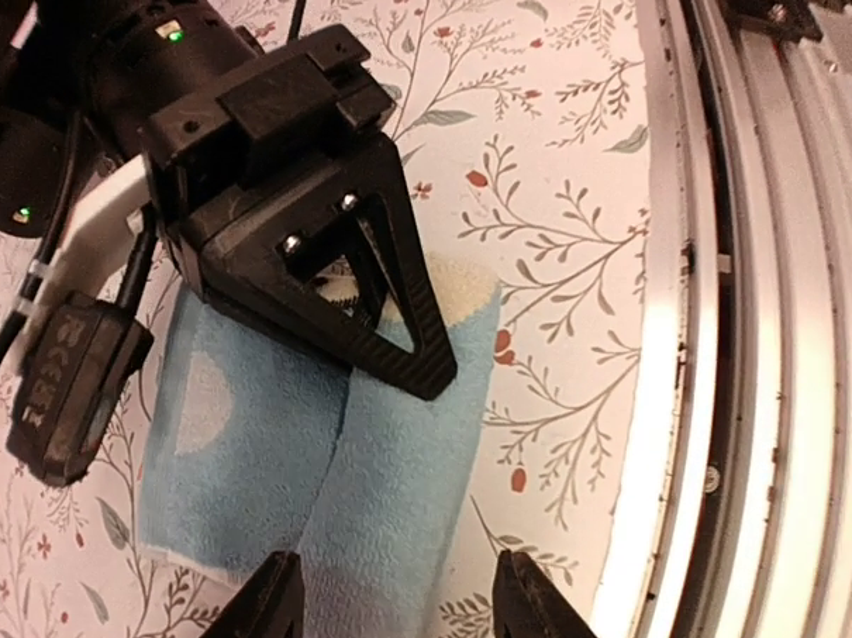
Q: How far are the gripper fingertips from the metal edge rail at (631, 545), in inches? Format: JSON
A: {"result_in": 3.8}
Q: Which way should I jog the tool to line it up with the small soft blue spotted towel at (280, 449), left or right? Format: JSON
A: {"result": "left"}
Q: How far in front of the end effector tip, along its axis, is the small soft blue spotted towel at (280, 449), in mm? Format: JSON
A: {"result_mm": 72}
